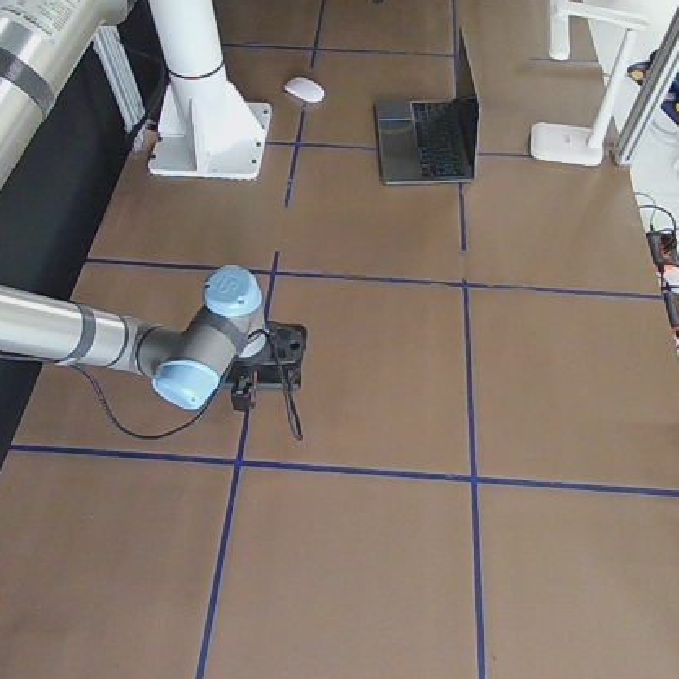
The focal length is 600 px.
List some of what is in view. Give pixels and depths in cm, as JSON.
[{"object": "grey laptop", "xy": [437, 139], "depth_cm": 149.3}, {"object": "white desk lamp", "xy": [549, 144], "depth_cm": 145.3}, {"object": "white computer mouse", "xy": [308, 90], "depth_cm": 157.0}]
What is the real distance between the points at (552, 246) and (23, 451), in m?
1.100
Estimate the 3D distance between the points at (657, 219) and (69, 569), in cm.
142.9
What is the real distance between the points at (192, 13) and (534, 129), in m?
0.844
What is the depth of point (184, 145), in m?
1.454
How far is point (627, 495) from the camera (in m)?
0.994
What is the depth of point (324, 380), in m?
1.116
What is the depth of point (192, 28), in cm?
118.6
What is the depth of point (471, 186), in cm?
139.8
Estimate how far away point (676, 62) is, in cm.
120.1
